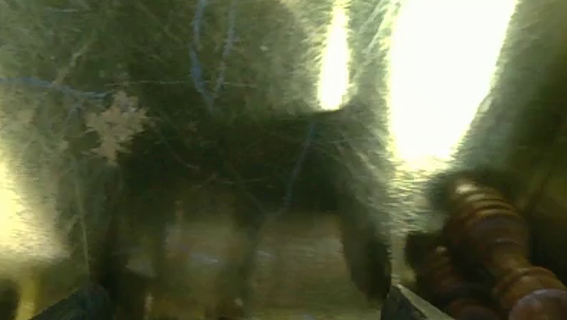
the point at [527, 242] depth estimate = 13.5 centimetres
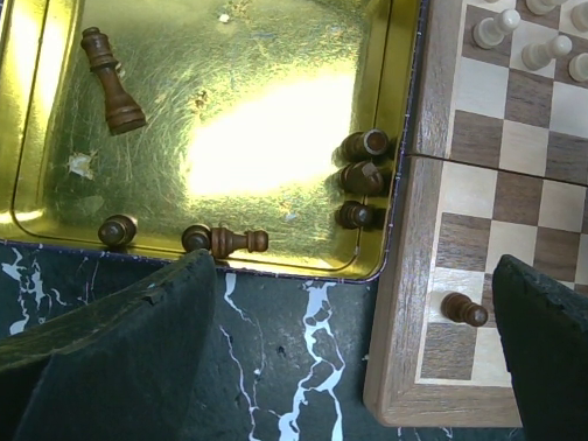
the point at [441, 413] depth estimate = 26.7 centimetres
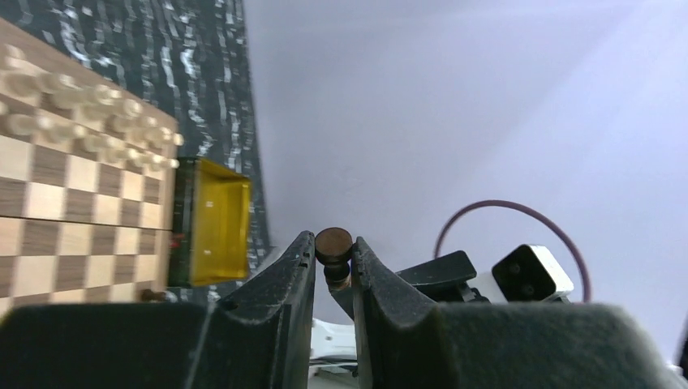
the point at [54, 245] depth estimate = 28.5 centimetres
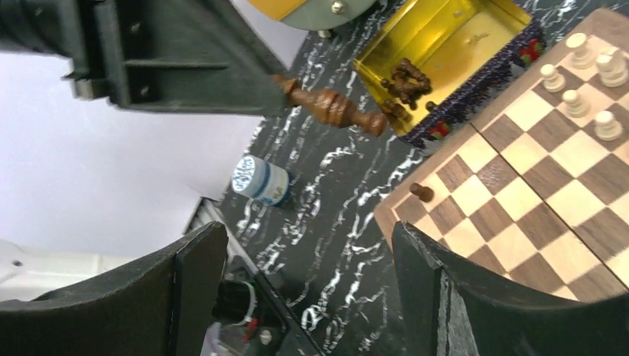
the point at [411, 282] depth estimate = 11.6 centimetres
